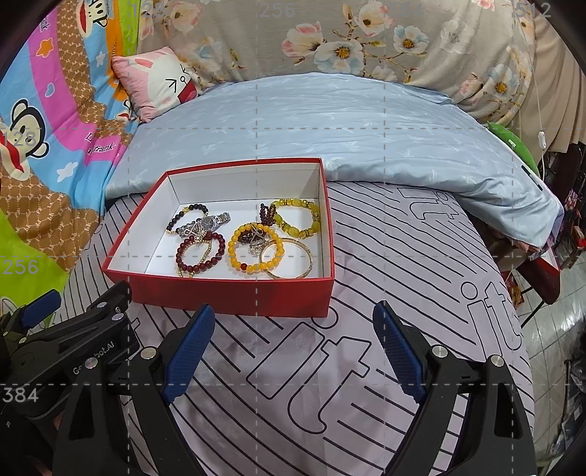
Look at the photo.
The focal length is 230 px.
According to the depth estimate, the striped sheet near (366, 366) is 6.8 inches from the camera.
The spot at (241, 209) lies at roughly 12.4 inches from the camera.
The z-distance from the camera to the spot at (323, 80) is 30.1 inches.
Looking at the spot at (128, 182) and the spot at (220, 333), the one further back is the spot at (128, 182).
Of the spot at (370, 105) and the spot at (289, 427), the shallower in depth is the spot at (289, 427).
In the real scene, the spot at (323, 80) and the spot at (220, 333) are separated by 38.7 inches, point to point.
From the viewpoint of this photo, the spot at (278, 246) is 10.0 inches away.
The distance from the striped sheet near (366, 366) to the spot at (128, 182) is 18.8 inches.
